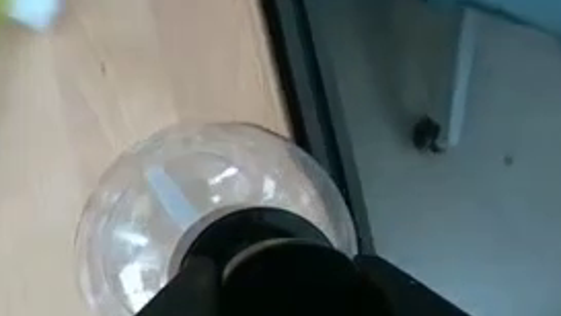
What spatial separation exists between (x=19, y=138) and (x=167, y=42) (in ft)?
0.256

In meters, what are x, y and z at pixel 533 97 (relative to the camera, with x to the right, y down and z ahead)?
(0.447, -0.108, 1.255)

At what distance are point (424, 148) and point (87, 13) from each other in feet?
3.093

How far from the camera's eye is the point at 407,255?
114.9 centimetres

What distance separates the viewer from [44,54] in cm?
27.9

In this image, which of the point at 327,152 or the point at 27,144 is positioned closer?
the point at 27,144

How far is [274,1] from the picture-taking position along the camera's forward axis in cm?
31.1

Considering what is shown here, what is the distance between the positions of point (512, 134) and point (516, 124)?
0.021 meters

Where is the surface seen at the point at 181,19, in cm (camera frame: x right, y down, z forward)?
(-4.5, -6.3, 30.0)

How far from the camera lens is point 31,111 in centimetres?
27.5

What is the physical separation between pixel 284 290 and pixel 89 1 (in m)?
0.227

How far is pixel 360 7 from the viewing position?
115.1 centimetres

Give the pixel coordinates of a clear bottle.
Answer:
[202,212]

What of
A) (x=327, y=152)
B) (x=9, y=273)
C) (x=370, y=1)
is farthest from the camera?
(x=370, y=1)

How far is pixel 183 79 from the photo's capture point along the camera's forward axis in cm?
29.8

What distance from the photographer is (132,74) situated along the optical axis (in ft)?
0.952

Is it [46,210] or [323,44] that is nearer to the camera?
[46,210]

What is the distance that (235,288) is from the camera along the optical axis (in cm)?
9.4
